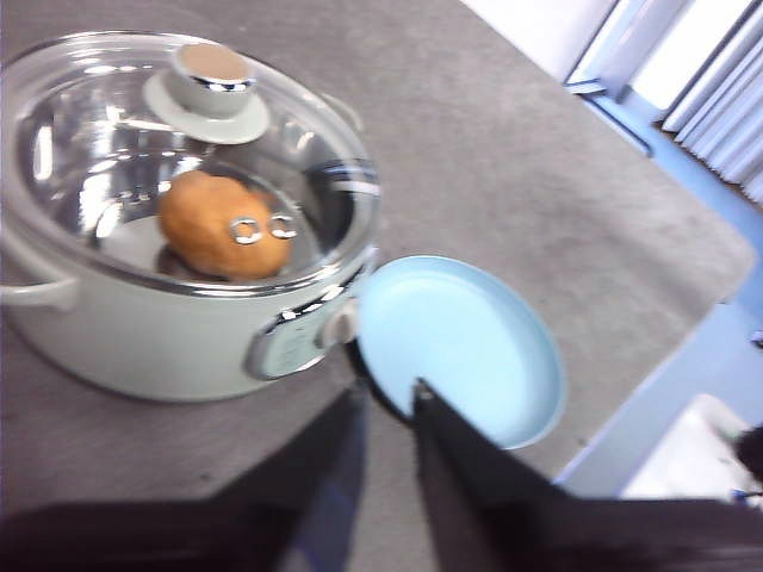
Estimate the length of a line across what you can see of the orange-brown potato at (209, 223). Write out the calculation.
Actual span ≈ 9.0 cm
Edges: (159, 212), (291, 243)
Apparent span = √((291 − 159)² + (243 − 212)²) = 136 px
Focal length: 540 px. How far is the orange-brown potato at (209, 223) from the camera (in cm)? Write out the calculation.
Distance = focal length × actual span / apparent span = 540 × 9.0 / 136 = 35.7 cm
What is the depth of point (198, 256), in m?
0.365
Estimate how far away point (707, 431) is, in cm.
58.7
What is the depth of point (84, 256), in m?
0.264
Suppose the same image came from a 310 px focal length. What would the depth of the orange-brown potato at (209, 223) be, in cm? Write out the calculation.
Distance = focal length × actual span / apparent span = 310 × 9.0 / 136 = 20.5 cm
